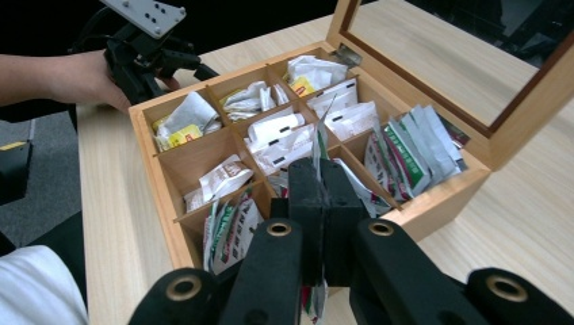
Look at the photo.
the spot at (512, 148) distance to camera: 20.7 cm.
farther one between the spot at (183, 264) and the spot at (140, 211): The spot at (140, 211).
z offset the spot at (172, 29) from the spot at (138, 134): 5.9 cm.
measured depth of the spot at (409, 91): 26.7 cm.
